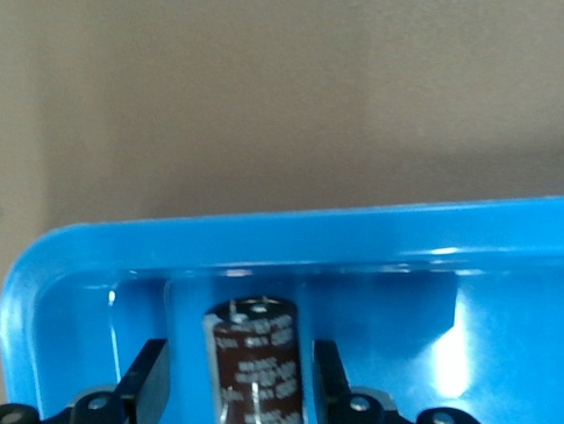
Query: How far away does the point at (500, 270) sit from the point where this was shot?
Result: Roughly 5.5 in.
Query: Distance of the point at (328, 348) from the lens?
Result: Roughly 5.9 in.
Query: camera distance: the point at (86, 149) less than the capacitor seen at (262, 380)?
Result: No.
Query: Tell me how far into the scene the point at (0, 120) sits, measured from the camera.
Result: Roughly 6.6 in.
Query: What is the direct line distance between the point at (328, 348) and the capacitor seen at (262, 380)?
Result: Roughly 1.1 in.
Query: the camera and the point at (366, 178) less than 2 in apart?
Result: No.
